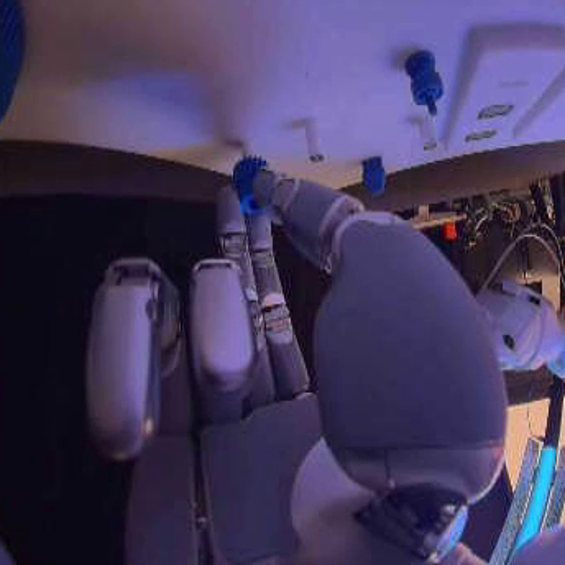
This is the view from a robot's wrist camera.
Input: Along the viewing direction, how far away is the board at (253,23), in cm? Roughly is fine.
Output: Somewhere near 5 centimetres.
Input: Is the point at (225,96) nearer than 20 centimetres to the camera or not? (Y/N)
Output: Y
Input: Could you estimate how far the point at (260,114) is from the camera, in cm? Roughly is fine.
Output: 10 centimetres, roughly.
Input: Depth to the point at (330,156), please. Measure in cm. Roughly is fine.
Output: I'd say 16 centimetres.
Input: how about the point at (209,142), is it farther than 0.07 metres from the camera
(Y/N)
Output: Y
